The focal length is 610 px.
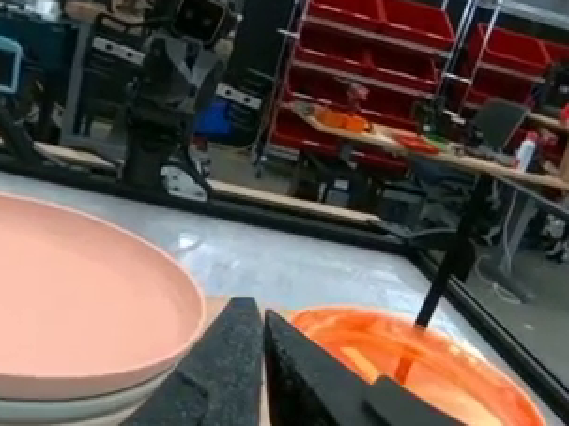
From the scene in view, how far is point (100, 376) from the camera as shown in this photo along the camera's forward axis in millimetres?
213

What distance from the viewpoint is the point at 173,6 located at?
0.56 metres

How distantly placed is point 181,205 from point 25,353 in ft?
1.59

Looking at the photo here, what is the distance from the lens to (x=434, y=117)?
358.9cm

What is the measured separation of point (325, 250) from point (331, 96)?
299.1 centimetres

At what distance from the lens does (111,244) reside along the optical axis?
1.162 feet

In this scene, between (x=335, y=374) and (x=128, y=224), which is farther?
(x=128, y=224)

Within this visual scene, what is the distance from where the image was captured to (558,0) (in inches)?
180.37

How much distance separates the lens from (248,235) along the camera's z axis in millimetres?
726

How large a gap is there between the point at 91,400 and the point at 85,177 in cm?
53.1

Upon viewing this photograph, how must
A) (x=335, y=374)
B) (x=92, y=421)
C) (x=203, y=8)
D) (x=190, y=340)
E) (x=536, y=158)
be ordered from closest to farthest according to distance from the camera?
(x=335, y=374)
(x=92, y=421)
(x=190, y=340)
(x=203, y=8)
(x=536, y=158)

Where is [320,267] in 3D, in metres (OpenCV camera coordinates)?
(0.036, 0.060, 0.690)

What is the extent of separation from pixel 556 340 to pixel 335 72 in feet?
5.90

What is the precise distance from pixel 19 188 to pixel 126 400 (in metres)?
0.49

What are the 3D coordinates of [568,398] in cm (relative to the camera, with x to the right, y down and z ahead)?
(22.6, 15.1, 53.2)

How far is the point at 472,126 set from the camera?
3.71m

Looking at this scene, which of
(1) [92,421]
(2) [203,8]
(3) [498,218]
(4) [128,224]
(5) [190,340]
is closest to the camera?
(1) [92,421]

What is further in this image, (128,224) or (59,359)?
(128,224)

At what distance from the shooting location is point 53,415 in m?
0.21

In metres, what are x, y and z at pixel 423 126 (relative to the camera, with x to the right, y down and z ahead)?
(0.768, -0.489, 3.634)

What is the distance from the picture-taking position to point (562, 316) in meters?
3.60

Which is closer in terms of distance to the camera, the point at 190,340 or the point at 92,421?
the point at 92,421

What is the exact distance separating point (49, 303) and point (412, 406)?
0.892 ft
